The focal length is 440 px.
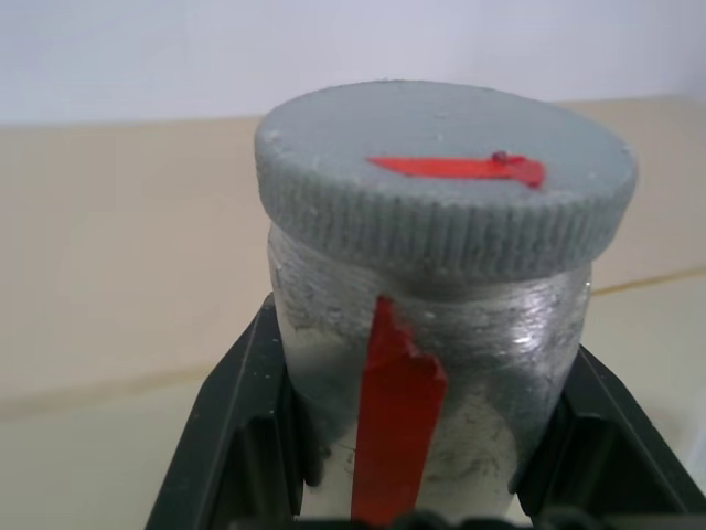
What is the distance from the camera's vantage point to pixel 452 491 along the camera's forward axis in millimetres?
63

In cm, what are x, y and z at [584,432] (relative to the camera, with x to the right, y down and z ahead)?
(3.3, 2.3, 6.1)

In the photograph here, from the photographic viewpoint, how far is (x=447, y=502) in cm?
6.4

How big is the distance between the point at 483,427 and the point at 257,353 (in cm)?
3.4

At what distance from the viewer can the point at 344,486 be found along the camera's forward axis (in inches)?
2.57

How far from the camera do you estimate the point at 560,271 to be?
0.05 metres

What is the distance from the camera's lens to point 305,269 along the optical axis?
0.06 meters

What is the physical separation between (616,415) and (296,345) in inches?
1.81

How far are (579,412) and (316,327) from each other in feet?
0.13

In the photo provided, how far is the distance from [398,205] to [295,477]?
43mm

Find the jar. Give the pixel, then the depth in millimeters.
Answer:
(474,363), 54 millimeters

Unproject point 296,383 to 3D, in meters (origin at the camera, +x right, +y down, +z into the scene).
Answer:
(-0.008, 0.017, 0.063)

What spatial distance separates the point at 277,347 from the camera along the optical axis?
0.224 feet

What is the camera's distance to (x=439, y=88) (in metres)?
0.07

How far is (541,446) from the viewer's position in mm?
65

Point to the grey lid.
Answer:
(440, 183)
